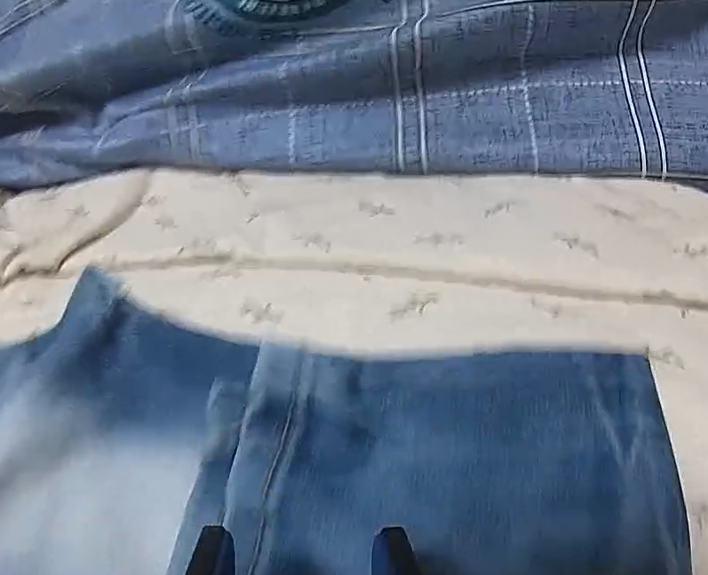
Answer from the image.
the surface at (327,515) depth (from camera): 15.0 centimetres
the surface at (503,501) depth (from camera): 14.9 centimetres
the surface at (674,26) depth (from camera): 29.8 centimetres
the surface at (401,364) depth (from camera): 18.7 centimetres
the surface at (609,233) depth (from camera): 27.9 centimetres
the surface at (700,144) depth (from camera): 30.4 centimetres
